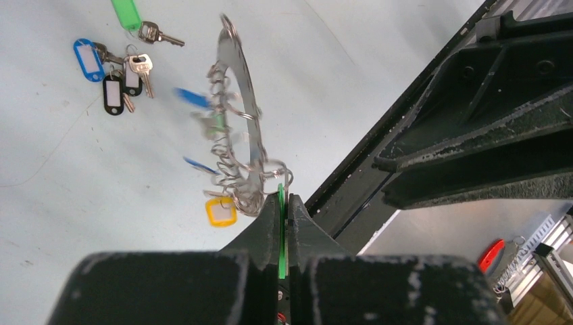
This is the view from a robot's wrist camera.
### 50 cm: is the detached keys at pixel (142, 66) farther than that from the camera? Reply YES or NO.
NO

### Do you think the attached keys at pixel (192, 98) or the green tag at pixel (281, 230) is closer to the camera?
the green tag

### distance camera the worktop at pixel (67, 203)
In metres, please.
0.368 m

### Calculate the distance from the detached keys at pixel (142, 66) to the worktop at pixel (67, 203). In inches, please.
7.8 in

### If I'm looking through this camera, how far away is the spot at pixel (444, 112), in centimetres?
13.5 cm

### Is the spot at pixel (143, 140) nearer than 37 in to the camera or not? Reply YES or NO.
YES

